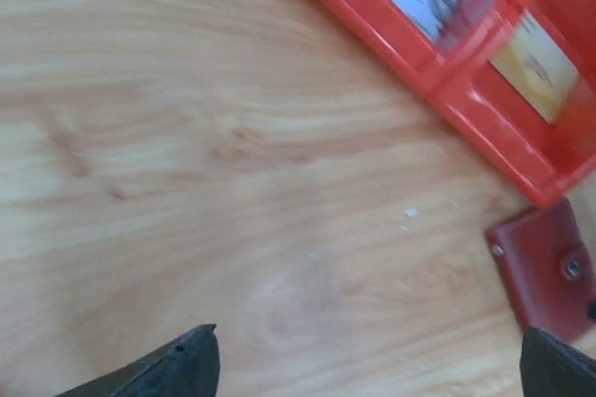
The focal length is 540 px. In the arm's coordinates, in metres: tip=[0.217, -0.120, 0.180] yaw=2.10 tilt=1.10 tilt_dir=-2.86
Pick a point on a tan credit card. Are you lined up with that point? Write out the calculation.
Tan credit card: pixel (532, 63)
Where the gripper would land if lowered vertically: (233, 345)
Gap right in the image ~ 0.226 m
Gap up in the image ~ 0.232 m
Image right, in the arm's axes = (cos(yaw), sin(yaw)) = (cos(2.10), sin(2.10)) = (-0.505, 0.863)
Image up, in the arm's axes = (-sin(yaw), cos(yaw)) = (-0.863, -0.505)
Move = gap right * image right + gap up * image up = 0.226 * (-0.505, 0.863) + 0.232 * (-0.863, -0.505) = (-0.314, 0.078) m
Target = tip + move = (0.217, -0.120) + (-0.314, 0.078) = (-0.097, -0.042) m
Distance to move = sqrt((-0.314)**2 + 0.078**2) = 0.324 m
Lined up (within 0.02 m)? 0.324 >= 0.02, so no
